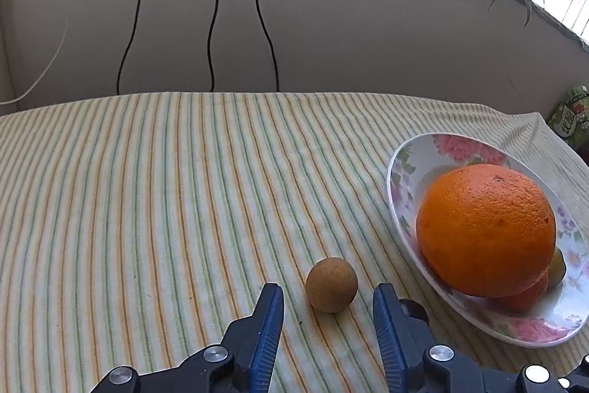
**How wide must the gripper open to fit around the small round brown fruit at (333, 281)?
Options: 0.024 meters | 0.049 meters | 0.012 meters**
0.024 meters

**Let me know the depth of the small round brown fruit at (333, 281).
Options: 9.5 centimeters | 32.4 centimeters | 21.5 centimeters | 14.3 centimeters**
14.3 centimeters

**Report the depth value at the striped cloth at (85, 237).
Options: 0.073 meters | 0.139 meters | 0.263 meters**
0.139 meters

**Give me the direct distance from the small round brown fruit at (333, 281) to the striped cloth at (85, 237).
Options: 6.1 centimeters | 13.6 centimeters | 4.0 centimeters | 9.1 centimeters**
13.6 centimeters

